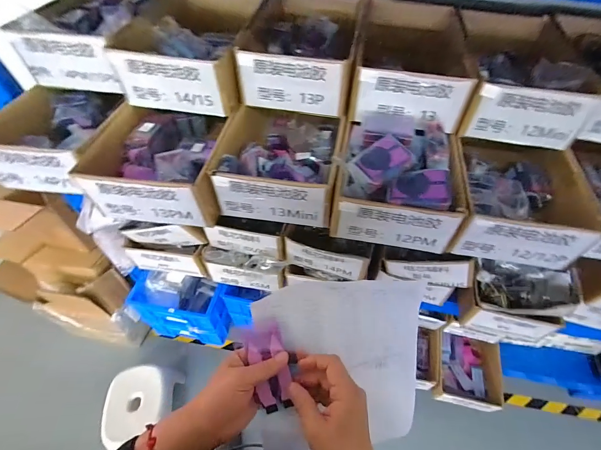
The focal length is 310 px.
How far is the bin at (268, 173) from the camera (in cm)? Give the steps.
Edges: (213, 157), (335, 174)
True size: about 26.5 cm
Apparent size = sqrt((335 - 213)^2 + (174 - 157)^2) = 123 px
Depth = focal length * true size / apparent size = 310 * 26.5 / 123 = 66.8 cm
